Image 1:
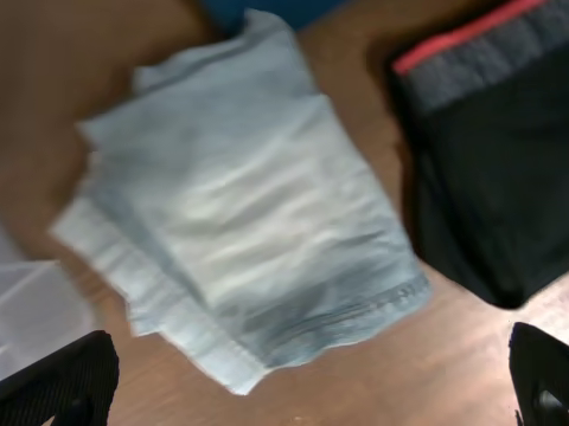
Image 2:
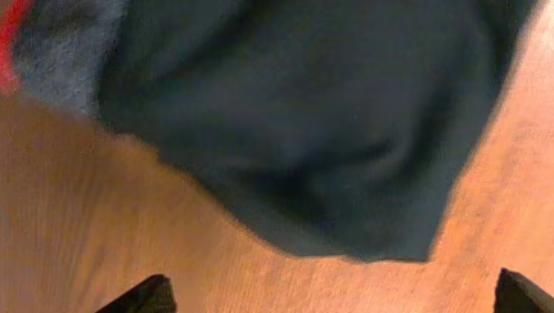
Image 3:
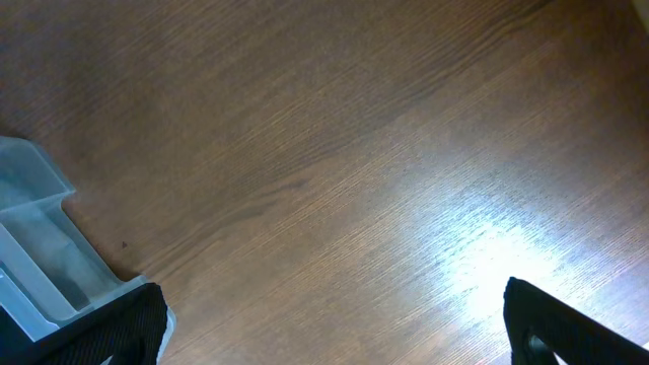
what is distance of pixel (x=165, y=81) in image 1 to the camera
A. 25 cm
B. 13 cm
A

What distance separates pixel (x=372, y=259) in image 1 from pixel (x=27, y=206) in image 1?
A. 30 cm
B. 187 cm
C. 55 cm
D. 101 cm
A

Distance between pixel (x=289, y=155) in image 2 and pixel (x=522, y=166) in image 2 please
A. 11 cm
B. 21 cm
A

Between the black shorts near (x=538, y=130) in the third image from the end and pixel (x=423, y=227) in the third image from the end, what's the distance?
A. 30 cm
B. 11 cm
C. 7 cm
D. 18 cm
B

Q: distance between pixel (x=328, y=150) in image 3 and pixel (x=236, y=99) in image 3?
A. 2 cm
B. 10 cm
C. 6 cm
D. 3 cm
B

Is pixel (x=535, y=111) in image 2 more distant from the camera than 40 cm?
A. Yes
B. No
B

